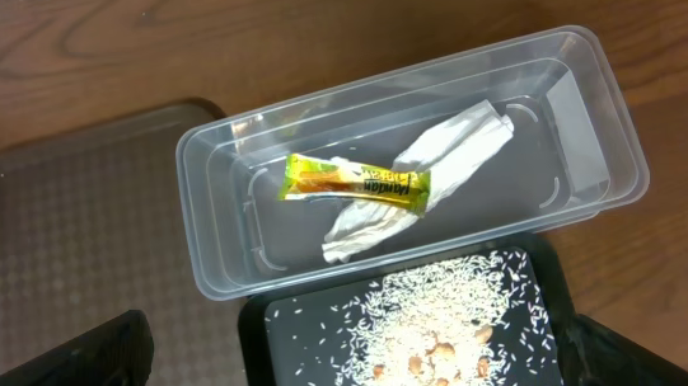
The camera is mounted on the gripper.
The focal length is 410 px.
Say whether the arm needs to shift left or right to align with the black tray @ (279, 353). left
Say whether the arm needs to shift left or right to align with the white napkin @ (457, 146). right
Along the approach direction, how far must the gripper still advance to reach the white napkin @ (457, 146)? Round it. 0.28 m
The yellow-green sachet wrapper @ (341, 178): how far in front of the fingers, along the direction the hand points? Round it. 0.27 m
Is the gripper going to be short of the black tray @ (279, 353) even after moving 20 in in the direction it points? no
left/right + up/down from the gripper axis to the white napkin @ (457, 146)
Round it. 0.09 m to the right and 0.04 m down
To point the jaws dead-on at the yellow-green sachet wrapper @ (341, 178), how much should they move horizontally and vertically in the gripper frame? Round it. 0.01 m to the left and 0.07 m down
